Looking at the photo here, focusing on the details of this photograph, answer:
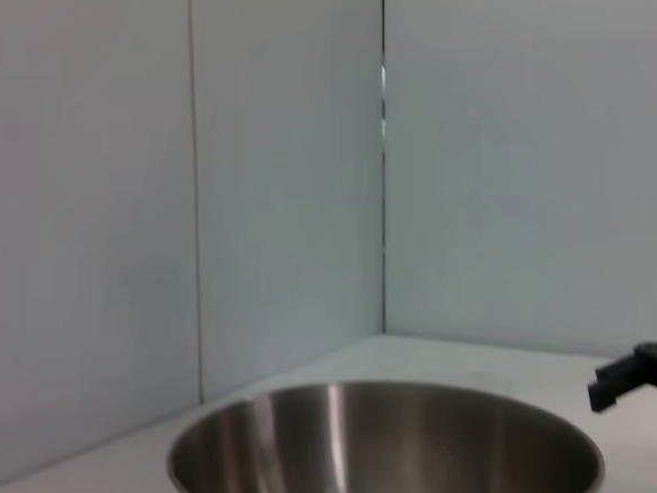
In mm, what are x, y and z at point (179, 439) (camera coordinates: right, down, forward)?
(-80, 104, 366)

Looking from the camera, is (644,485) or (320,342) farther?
(320,342)

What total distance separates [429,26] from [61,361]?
0.676 m

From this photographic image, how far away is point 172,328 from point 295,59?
0.364 m

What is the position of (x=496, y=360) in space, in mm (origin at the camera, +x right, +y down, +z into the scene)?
(211, 144, 863)

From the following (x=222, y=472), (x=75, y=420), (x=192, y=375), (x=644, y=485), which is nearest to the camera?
(x=222, y=472)

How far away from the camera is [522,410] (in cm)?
41.7

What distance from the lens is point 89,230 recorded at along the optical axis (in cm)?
57.6

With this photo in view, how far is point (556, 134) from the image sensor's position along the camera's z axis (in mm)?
874

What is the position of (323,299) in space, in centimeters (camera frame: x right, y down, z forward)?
(-0.7, 7.0, 88.8)

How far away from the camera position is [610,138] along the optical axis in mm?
838

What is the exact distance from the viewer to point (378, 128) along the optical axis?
3.267 ft

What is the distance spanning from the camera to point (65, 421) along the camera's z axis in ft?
1.844

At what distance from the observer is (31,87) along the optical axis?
52.7 centimetres

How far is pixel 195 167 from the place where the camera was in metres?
0.681

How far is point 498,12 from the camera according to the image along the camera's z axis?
906 mm

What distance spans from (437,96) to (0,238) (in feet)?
2.094

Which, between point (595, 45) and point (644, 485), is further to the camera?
point (595, 45)

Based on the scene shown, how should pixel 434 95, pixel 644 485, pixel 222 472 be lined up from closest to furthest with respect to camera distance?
pixel 222 472 < pixel 644 485 < pixel 434 95

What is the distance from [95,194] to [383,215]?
525 millimetres

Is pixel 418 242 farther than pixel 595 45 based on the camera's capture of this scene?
Yes

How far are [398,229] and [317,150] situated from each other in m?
0.210

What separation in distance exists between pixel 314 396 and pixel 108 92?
1.063 feet
